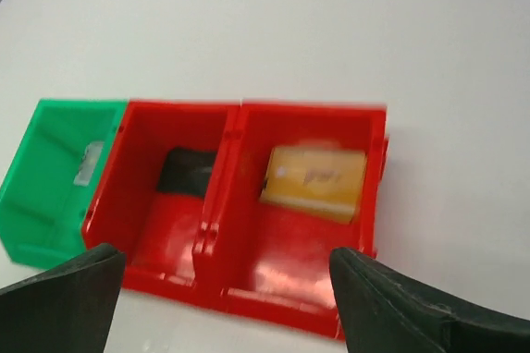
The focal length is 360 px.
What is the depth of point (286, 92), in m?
0.413
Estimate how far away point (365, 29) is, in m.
0.418
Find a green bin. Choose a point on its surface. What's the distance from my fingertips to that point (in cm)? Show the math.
Where the fingertips would meet: pixel (229, 257), depth ~ 14.9 cm
Green bin: pixel (45, 193), depth ~ 39.9 cm
Forward = object depth - fingertip depth = 39.9 - 14.9 = 25.0 cm
Right of the fingertips ~ -21.1 cm
Down from the fingertips ~ -4.0 cm
Distance = sqrt(forward**2 + right**2 + down**2) = sqrt(25.0**2 + (-21.1)**2 + (-4.0)**2) = 33.0 cm
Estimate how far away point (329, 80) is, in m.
0.405
